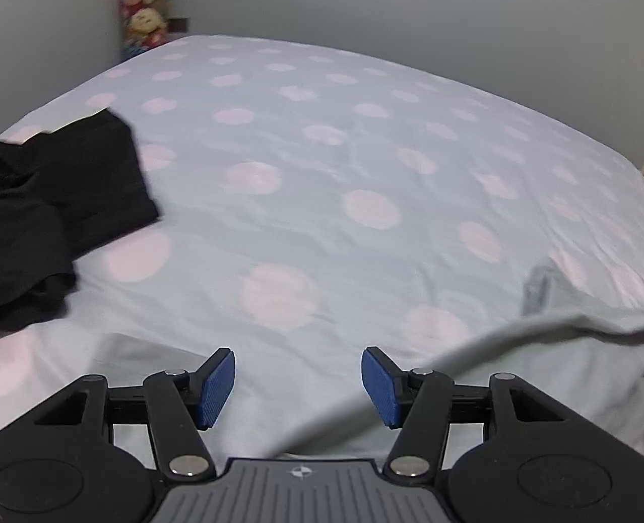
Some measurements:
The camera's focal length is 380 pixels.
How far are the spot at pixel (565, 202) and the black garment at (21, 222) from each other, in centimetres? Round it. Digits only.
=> 83
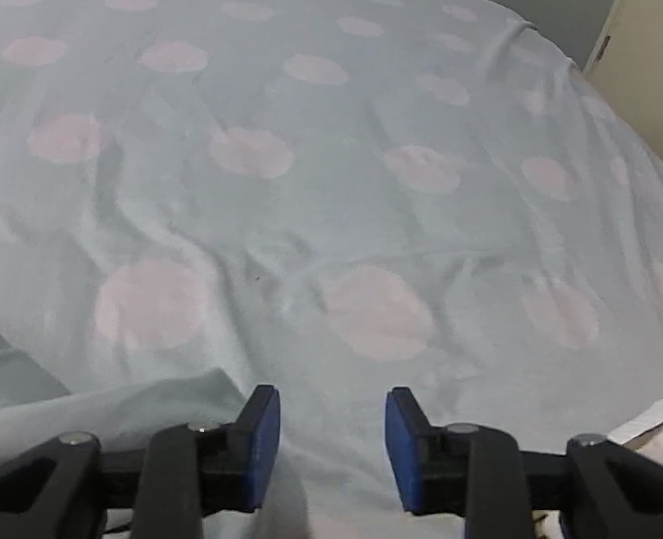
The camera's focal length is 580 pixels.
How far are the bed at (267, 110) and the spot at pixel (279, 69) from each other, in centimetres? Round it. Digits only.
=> 9
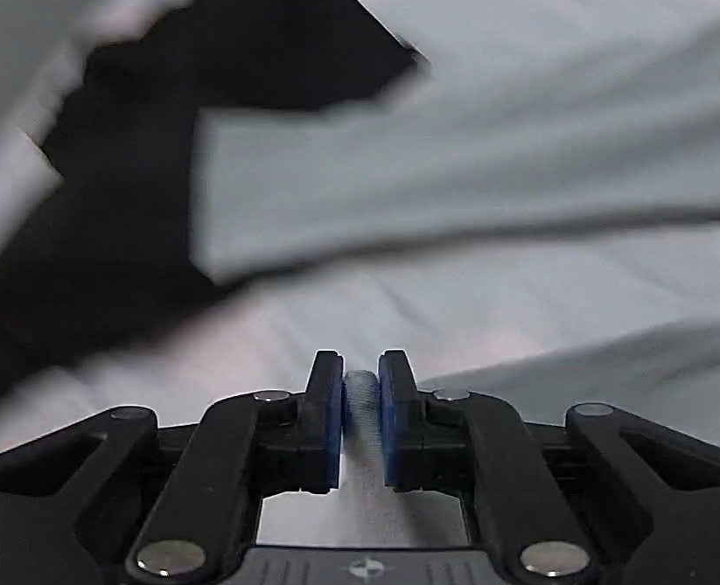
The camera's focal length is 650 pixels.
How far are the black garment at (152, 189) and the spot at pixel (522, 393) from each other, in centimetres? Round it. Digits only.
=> 24
